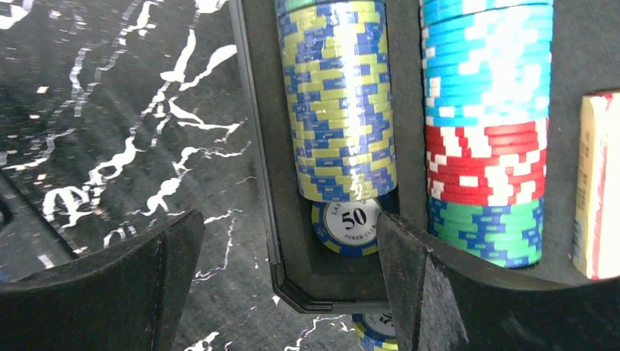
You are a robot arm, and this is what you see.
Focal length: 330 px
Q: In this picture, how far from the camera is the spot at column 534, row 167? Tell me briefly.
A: That's 10.9 cm.
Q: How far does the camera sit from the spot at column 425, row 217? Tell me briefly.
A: Looks like 13.3 cm.
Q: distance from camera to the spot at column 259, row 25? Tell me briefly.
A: I'd estimate 12.6 cm.
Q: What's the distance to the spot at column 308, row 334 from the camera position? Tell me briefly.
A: It's 21.4 cm away.
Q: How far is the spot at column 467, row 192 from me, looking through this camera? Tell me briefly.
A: Roughly 11.4 cm.
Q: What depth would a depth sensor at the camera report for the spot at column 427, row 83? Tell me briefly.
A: The camera is 12.0 cm from the spot at column 427, row 83.
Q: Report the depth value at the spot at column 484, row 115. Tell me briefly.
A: It's roughly 10.6 cm from the lens.
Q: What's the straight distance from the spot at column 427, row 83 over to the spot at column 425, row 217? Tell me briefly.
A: roughly 5.1 cm
